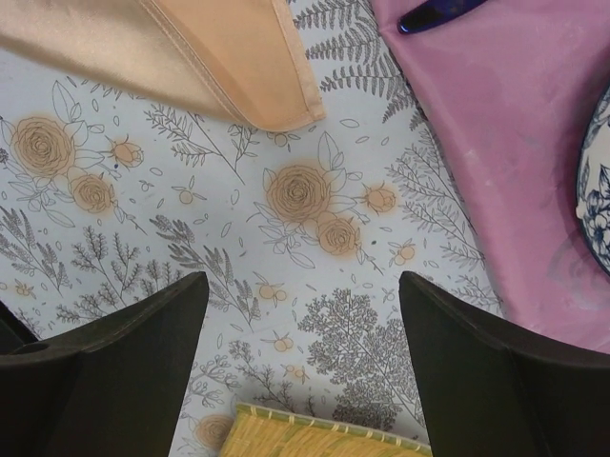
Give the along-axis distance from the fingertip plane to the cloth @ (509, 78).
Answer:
14.0 centimetres forward.
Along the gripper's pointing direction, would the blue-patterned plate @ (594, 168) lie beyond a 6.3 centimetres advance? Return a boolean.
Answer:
true
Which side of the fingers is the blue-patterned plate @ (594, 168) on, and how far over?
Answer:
I'd say 18.8 centimetres right.
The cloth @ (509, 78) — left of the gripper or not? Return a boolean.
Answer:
false
